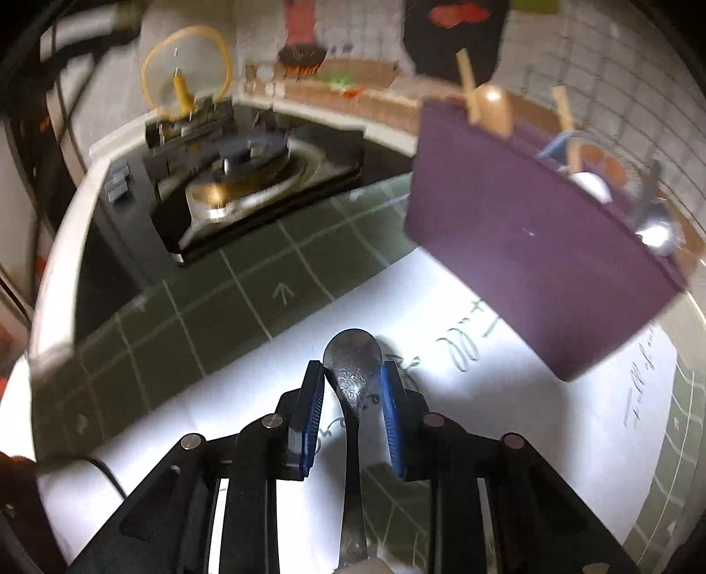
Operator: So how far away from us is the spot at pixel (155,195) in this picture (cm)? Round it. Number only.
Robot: 26
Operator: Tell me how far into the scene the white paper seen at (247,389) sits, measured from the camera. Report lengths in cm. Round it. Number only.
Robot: 14
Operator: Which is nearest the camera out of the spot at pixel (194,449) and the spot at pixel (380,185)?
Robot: spot at pixel (194,449)
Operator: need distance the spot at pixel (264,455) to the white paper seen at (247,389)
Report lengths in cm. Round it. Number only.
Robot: 8
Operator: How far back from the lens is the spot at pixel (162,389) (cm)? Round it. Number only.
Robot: 13
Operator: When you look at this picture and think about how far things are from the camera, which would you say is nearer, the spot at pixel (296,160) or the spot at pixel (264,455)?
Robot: spot at pixel (264,455)
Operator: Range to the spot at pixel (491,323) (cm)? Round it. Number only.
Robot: 16
